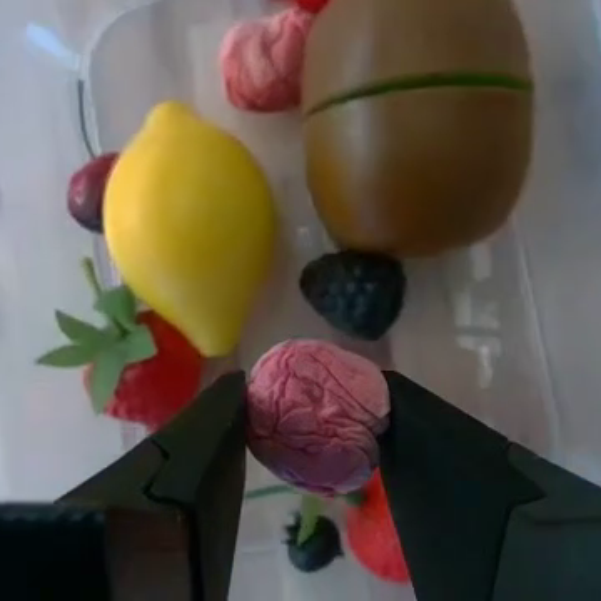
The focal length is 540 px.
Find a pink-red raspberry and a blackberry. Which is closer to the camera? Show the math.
Pink-red raspberry: pixel (316, 414), depth ≈ 9.0 cm
Blackberry: pixel (354, 292), depth ≈ 13.3 cm
Depths: 9.0 < 13.3
Closer: pink-red raspberry
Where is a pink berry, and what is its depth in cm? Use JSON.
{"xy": [267, 62], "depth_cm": 13.5}
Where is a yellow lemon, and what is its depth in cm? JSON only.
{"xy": [187, 226], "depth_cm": 12.7}
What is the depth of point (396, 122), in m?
0.104
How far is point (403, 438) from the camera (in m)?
0.088
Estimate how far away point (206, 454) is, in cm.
7.0
